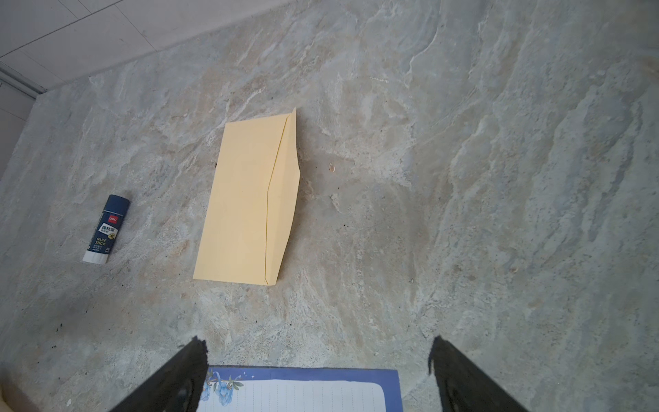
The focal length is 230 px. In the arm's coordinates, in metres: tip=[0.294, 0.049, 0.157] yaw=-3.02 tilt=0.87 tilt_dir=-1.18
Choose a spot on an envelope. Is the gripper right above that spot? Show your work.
Envelope: pixel (250, 212)
Going straight down, the gripper lands at: (359, 330)
Gap right in the picture: about -0.130 m
Gap up in the picture: about 0.131 m
Picture right, in the arm's axes = (cos(yaw), sin(yaw)) = (cos(-3.02), sin(-3.02)) = (-0.993, -0.121)
Picture up, in the arm's axes = (-sin(yaw), cos(yaw)) = (0.121, -0.993)
Move = gap right * picture right + gap up * picture up = -0.130 * (-0.993, -0.121) + 0.131 * (0.121, -0.993) = (0.145, -0.114) m
Target = tip + move = (0.294, 0.049) + (0.145, -0.114) = (0.439, -0.065) m
Length of the move = sqrt(0.145^2 + (-0.114)^2) = 0.184 m
Lined up (within 0.02 m)? 0.184 >= 0.02, so no
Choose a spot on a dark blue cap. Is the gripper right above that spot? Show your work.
Dark blue cap: pixel (117, 203)
Going straight down, the gripper lands at: (359, 330)
Gap right in the picture: about -0.352 m
Gap up in the picture: about 0.166 m
Picture right, in the arm's axes = (cos(yaw), sin(yaw)) = (cos(-3.02), sin(-3.02)) = (-0.993, -0.121)
Picture up, in the arm's axes = (-sin(yaw), cos(yaw)) = (0.121, -0.993)
Move = gap right * picture right + gap up * picture up = -0.352 * (-0.993, -0.121) + 0.166 * (0.121, -0.993) = (0.370, -0.122) m
Target = tip + move = (0.294, 0.049) + (0.370, -0.122) = (0.664, -0.073) m
Length of the move = sqrt(0.370^2 + (-0.122)^2) = 0.390 m
Lined up (within 0.02 m)? 0.390 >= 0.02, so no
